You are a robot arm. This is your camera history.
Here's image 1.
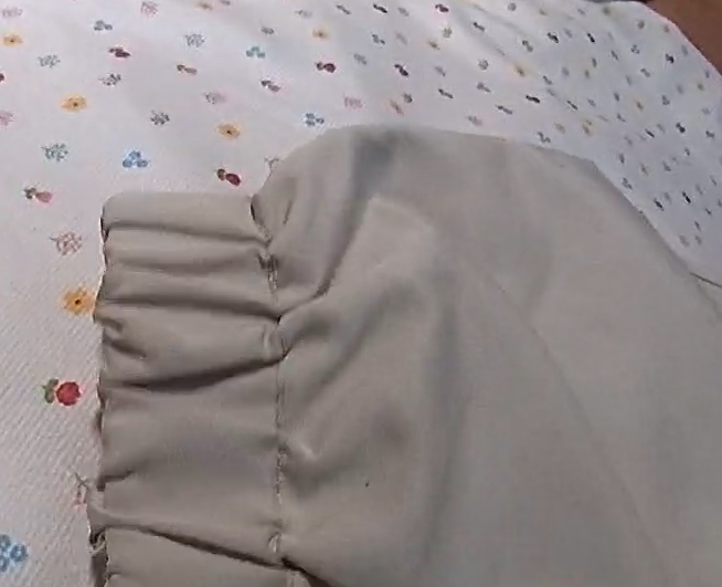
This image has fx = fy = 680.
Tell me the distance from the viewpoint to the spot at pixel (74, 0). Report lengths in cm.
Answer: Roughly 22.5 cm from the viewpoint.
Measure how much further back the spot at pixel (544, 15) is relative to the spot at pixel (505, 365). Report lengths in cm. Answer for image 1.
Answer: About 25.2 cm.
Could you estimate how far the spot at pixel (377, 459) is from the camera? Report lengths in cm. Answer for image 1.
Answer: It's 11.7 cm away.
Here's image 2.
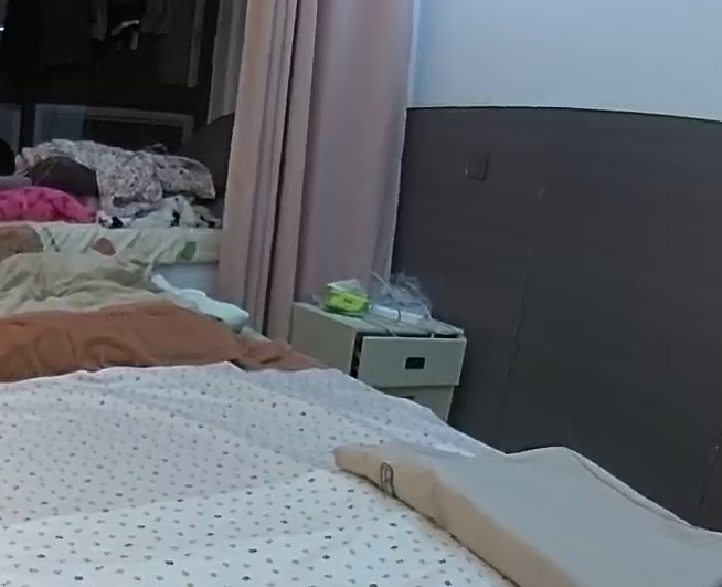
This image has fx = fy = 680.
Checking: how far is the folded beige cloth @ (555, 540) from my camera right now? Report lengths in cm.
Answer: I'd estimate 62.9 cm.
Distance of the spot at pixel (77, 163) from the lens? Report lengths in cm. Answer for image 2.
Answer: It's 204.7 cm away.
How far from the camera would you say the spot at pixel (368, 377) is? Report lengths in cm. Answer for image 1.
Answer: About 12.5 cm from the camera.
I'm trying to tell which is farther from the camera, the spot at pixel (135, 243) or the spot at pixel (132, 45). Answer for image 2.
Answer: The spot at pixel (132, 45) is the farther one.
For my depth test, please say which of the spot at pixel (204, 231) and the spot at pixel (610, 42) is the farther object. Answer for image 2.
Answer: The spot at pixel (204, 231), I'd say.
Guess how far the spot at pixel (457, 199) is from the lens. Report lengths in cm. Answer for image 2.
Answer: Looks like 227.7 cm.
